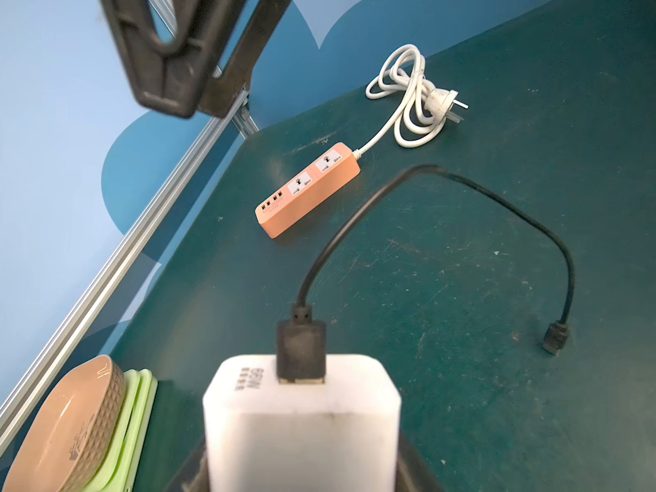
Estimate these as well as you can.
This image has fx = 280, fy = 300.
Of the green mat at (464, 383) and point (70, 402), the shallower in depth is the green mat at (464, 383).
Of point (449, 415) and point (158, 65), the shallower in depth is point (158, 65).
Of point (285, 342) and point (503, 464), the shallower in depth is point (285, 342).
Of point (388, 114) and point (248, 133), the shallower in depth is point (388, 114).
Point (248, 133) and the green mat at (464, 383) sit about 67.1 centimeters from each other.
